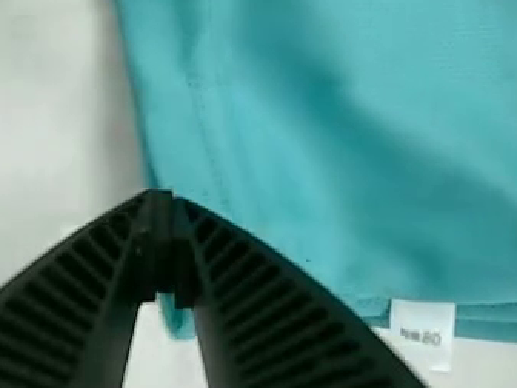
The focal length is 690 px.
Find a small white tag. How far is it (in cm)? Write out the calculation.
Position in the image: (420, 333)
Endpoints: (391, 334), (454, 338)
Span in pixels = √((454 - 391)² + (338 - 334)²) = 63 px
Physical span ≈ 1.6 cm
Depth = focal length × physical span / span in pixels = 690 × 1.6 / 63 = 17.5 cm
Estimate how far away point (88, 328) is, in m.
0.096
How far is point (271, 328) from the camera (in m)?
0.093
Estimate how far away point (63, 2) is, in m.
0.155
